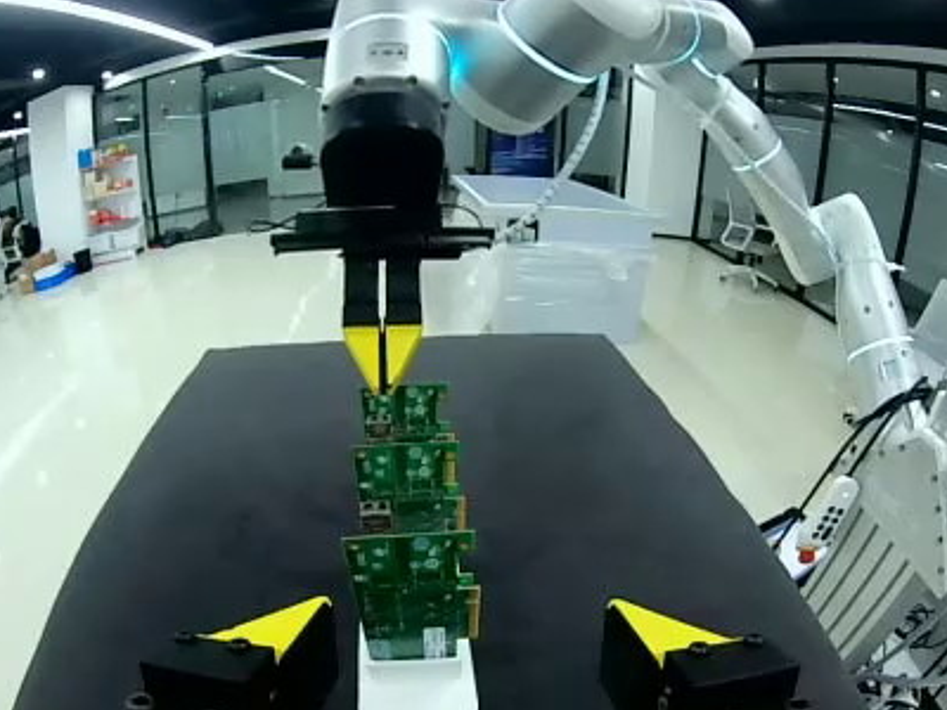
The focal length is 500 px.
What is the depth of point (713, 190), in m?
4.76
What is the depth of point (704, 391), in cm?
243.8
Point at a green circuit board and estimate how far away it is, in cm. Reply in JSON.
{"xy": [417, 597], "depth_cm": 25.8}
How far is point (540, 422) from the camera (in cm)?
61.1
